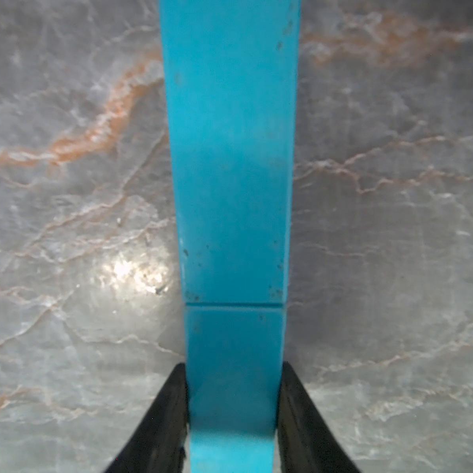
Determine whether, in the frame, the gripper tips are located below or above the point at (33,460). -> above
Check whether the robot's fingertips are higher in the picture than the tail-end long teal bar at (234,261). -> no
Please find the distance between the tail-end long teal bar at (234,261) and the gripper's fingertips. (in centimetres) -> 5 centimetres
